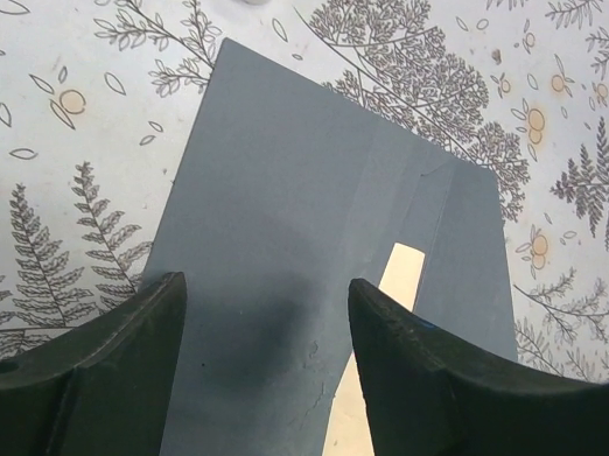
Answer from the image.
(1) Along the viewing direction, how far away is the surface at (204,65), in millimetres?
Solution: 153
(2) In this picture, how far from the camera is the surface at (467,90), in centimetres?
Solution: 21
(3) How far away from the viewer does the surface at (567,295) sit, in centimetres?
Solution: 24
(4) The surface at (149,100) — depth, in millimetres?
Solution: 145
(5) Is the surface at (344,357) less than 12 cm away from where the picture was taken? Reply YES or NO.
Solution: NO.
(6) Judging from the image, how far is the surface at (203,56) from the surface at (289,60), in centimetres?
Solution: 3
